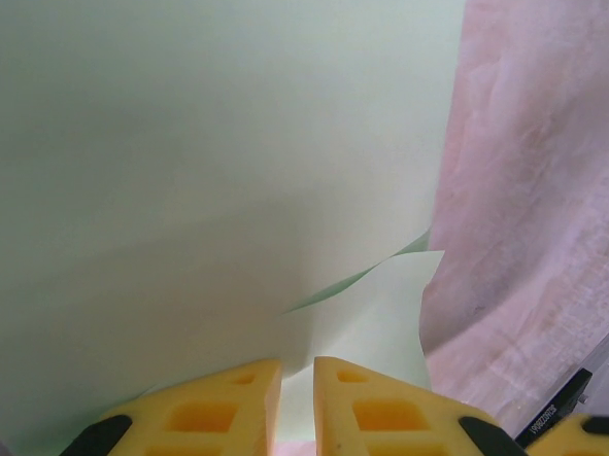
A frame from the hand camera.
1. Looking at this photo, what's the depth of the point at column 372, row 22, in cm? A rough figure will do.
Around 7 cm.
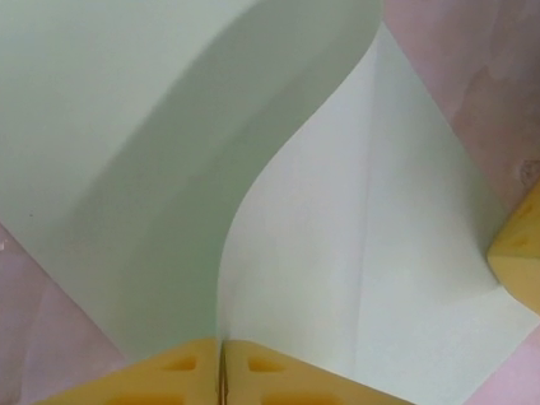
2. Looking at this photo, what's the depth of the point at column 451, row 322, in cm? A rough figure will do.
Around 14 cm.
